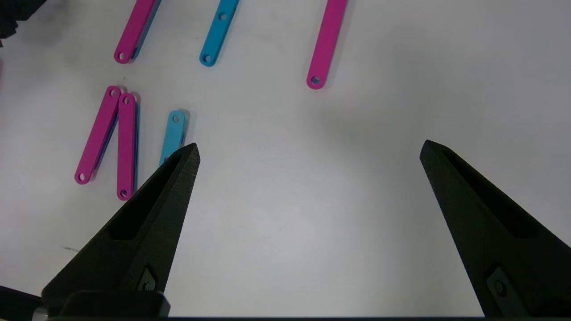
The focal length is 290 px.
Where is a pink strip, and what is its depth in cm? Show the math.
Pixel: (108, 109)
Opposite edges: (81, 183), (117, 87)
Apparent span = √((117 - 81)² + (183 - 87)²) = 103 px
Physical span ≈ 13.0 cm
Depth = focal length · physical span / apparent span = 290 · 13.0 / 103 = 36.6 cm
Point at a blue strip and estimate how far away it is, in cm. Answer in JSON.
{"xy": [221, 27], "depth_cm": 32.7}
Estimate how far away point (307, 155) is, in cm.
32.0
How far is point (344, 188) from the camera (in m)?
0.314
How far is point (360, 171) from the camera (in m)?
0.311
